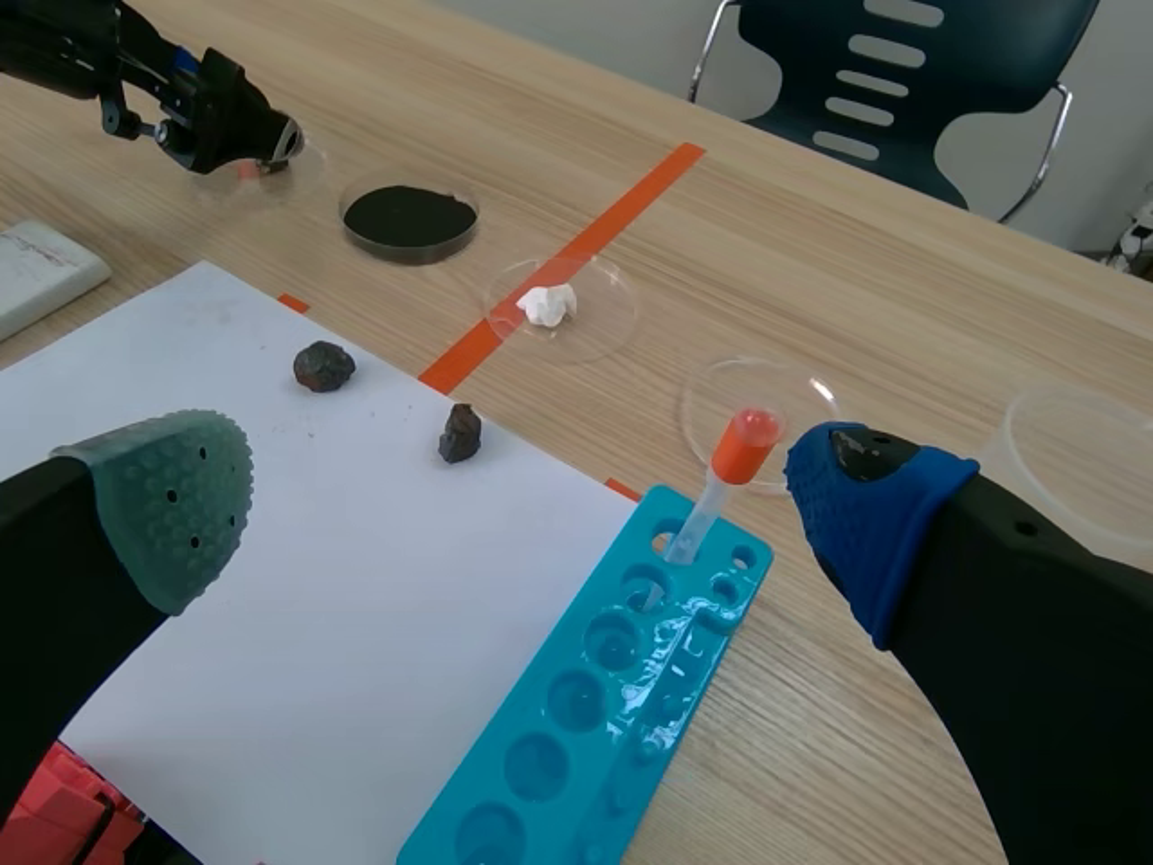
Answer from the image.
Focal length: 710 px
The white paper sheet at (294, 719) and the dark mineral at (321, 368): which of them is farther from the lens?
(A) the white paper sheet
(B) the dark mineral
B
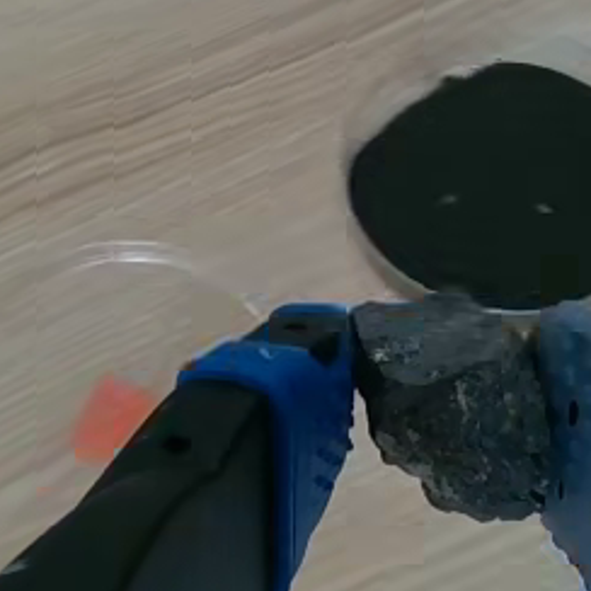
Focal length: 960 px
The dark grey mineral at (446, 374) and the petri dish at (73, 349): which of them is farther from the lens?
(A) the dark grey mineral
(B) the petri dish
B
